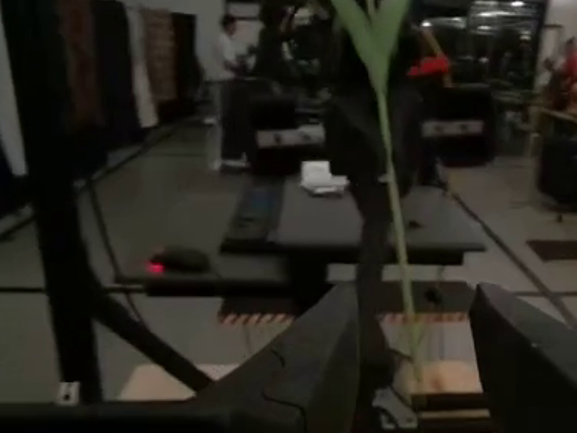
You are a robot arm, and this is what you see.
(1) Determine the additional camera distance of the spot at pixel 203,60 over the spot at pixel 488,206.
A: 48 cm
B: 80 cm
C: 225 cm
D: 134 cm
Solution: D
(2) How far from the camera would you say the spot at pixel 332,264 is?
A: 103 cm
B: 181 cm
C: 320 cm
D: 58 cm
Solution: A
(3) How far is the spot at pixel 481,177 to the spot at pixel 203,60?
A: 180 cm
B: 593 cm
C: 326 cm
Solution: C
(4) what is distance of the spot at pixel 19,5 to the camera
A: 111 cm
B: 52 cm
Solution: B
